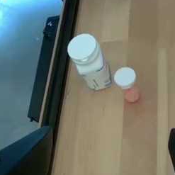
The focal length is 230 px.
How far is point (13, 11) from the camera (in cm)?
185.1
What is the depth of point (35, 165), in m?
0.083
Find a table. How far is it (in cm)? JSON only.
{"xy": [109, 174], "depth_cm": 30.3}
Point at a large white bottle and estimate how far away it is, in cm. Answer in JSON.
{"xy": [88, 62], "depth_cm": 29.3}
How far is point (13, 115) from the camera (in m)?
1.432
